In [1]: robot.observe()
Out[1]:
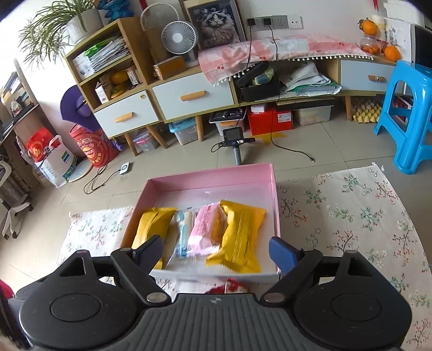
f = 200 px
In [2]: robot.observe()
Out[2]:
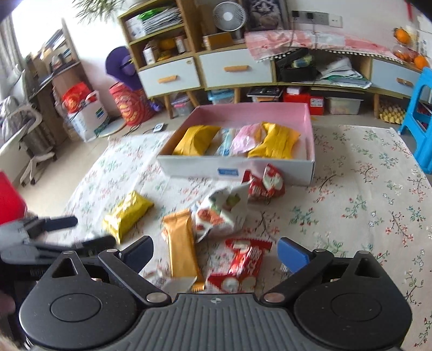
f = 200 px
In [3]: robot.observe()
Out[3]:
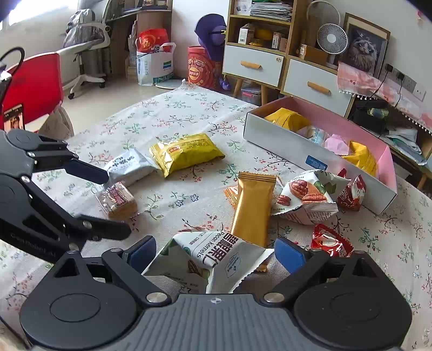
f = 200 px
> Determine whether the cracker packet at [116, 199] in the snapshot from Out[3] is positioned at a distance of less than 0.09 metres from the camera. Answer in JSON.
{"answer": false}
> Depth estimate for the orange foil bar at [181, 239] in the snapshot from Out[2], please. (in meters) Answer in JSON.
{"answer_m": 0.24}
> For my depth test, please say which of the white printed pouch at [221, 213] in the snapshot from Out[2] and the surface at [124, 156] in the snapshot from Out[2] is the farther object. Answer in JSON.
{"answer": "surface at [124, 156] in the snapshot from Out[2]"}
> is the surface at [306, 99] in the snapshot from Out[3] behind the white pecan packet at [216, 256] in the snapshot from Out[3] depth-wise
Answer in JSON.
{"answer": true}
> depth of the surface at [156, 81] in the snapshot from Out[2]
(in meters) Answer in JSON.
{"answer_m": 1.02}
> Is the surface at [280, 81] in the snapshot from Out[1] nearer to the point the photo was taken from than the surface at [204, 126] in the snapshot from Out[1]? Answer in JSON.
{"answer": true}
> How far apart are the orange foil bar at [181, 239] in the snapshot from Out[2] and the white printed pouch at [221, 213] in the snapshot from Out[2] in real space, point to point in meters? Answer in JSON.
{"answer_m": 0.07}
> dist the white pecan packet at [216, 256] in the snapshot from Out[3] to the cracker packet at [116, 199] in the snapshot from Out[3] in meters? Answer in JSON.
{"answer_m": 0.12}
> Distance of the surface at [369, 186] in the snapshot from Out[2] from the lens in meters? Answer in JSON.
{"answer_m": 0.25}
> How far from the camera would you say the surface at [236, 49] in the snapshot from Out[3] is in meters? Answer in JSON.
{"answer_m": 0.94}
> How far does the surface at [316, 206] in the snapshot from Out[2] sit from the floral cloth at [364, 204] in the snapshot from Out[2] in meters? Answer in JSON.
{"answer_m": 0.08}
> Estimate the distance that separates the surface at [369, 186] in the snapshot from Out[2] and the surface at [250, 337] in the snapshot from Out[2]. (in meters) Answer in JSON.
{"answer_m": 0.31}
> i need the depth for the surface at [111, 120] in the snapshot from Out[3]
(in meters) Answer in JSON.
{"answer_m": 0.35}
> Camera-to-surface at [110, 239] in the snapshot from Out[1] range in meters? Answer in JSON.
{"answer_m": 0.38}
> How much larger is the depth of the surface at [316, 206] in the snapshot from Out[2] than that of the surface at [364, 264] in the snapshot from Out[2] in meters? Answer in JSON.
{"answer_m": 0.18}
